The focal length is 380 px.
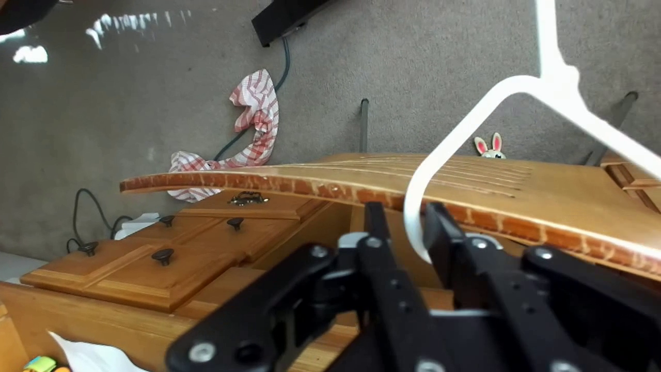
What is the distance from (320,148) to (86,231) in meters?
1.385

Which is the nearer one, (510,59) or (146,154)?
(510,59)

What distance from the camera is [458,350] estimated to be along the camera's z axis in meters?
0.084

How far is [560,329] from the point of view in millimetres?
80

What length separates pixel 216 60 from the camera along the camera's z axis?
46.95 inches

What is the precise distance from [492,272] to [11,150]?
2.451 m

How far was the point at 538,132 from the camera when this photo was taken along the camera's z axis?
866mm

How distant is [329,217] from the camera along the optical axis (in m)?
0.809

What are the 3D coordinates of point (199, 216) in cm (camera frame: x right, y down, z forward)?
(-28.7, 6.2, 81.3)

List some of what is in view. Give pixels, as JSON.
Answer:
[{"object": "wooden chair", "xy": [567, 194]}, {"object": "coat hanger", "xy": [561, 94]}]

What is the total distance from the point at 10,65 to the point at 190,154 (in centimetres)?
105.4

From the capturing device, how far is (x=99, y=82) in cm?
146.0

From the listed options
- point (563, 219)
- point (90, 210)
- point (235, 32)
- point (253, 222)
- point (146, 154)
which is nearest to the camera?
point (563, 219)

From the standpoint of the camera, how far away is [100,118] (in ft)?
5.001

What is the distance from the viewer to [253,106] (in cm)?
112.3

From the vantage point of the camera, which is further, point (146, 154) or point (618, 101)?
point (146, 154)

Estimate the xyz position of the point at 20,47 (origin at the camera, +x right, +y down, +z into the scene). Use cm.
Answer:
(-132.0, -59.0, 160.4)

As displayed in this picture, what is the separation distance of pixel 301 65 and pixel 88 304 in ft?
2.622
